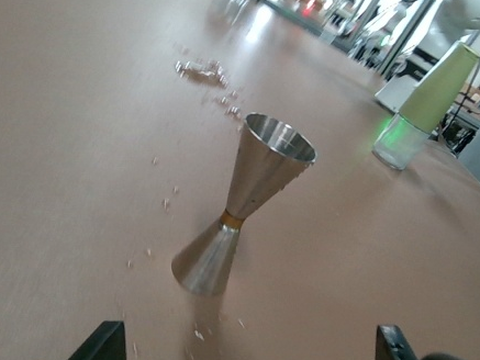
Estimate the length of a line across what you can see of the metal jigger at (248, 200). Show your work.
Real size: about 12.7 cm
Opposite edges: (201, 294), (287, 124)
Size in pixels = sqrt((287 - 201)^2 + (294 - 124)^2) = 191 px
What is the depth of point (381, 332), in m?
0.14
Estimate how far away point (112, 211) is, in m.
0.30
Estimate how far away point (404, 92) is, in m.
1.21
